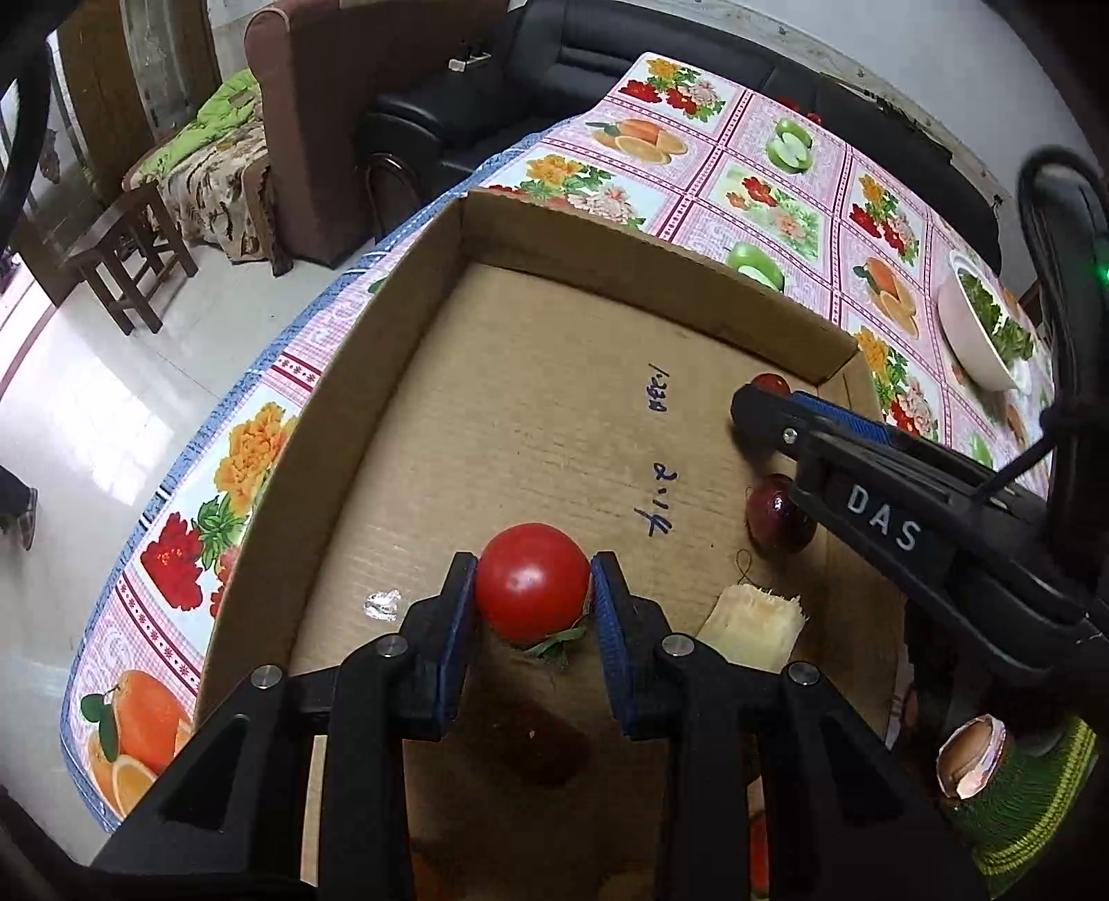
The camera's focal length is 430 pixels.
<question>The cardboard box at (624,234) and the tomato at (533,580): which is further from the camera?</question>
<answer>cardboard box</answer>
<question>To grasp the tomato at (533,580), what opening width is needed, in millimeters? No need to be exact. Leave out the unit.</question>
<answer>30</answer>
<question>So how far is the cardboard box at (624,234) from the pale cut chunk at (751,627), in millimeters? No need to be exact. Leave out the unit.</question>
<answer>153</answer>
